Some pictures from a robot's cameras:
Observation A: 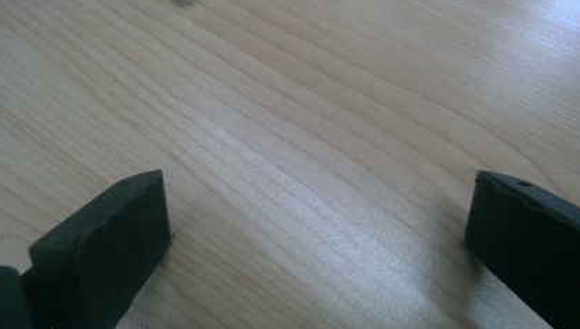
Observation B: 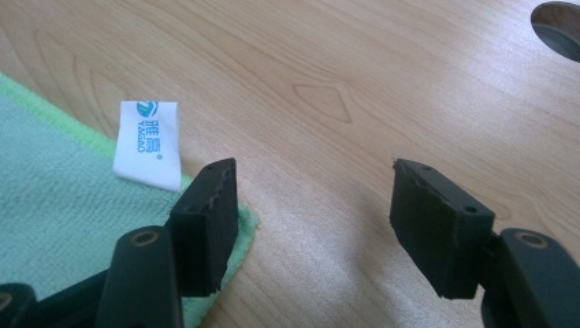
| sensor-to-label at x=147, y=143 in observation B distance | 109 mm |
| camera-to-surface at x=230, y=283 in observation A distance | 91 mm |
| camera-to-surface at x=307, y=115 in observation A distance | 118 mm |
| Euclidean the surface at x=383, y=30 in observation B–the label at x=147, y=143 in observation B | 131 mm |
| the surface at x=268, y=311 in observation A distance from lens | 88 mm |
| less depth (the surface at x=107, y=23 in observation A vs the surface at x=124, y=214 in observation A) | The surface at x=124, y=214 in observation A |
